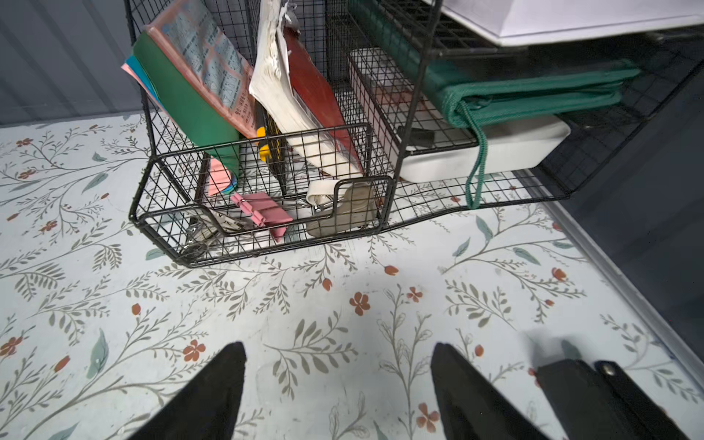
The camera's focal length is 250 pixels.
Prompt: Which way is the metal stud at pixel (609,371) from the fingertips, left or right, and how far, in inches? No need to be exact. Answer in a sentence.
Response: Laterally, the metal stud at pixel (609,371) lies away from the gripper tips by 7 in right.

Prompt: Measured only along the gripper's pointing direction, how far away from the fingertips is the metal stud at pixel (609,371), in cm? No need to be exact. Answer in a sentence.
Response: Moving straight along its axis, the tool tip reaches the level of the metal stud at pixel (609,371) after 4 cm.

